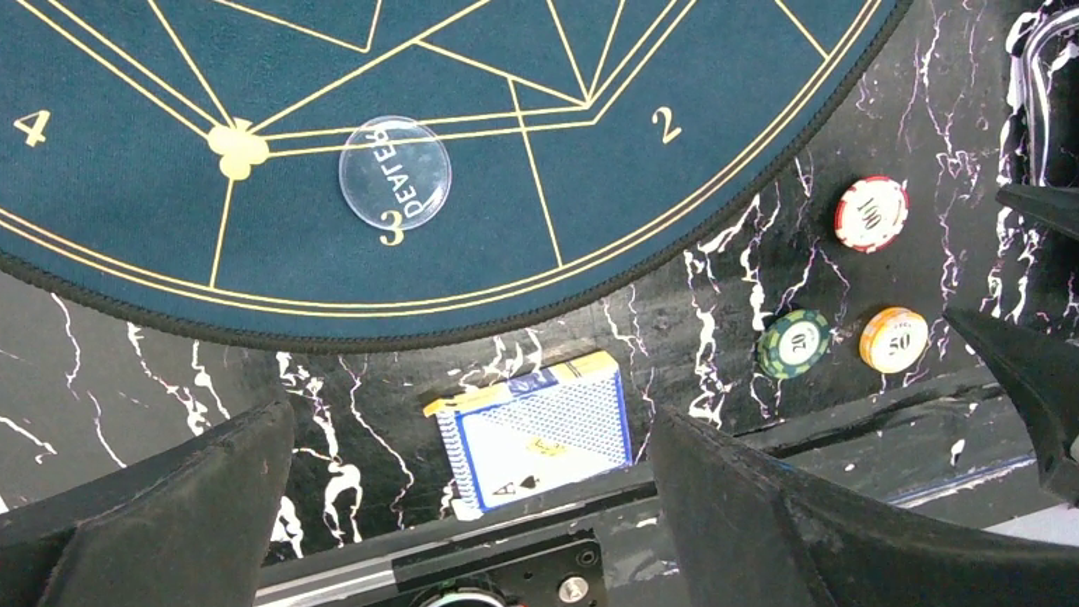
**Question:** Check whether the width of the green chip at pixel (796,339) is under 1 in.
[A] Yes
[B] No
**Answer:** B

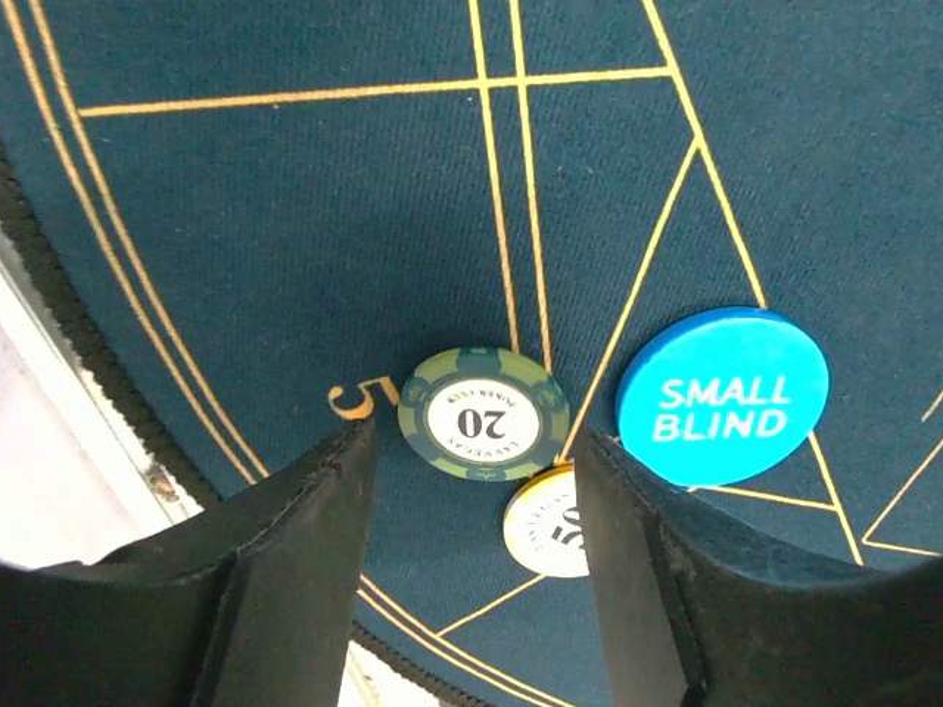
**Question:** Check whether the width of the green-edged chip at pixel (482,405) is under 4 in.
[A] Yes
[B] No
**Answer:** A

